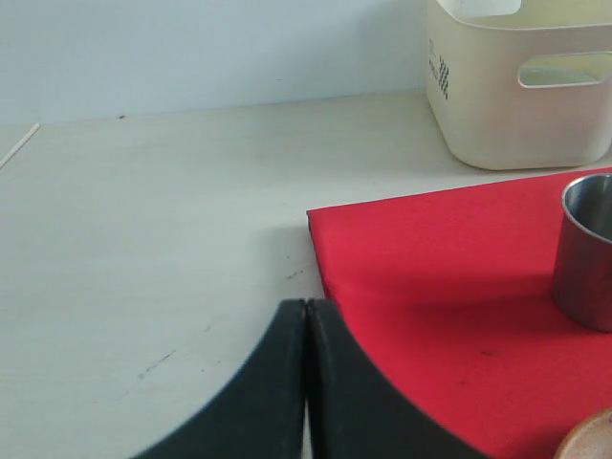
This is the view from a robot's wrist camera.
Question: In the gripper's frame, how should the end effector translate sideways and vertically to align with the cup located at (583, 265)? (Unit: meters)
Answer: Move the gripper 0.163 meters right and 0.058 meters down.

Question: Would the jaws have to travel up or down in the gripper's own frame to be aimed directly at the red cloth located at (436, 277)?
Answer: Move down.

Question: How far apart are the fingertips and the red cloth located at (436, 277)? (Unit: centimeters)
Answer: About 24.7 centimeters straight-line.

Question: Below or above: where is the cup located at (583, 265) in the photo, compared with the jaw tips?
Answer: The cup located at (583, 265) appears above the jaw tips in the photo.

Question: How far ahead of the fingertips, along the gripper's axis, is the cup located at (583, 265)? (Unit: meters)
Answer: Estimated 0.150 meters.

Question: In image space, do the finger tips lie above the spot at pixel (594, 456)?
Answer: Yes.

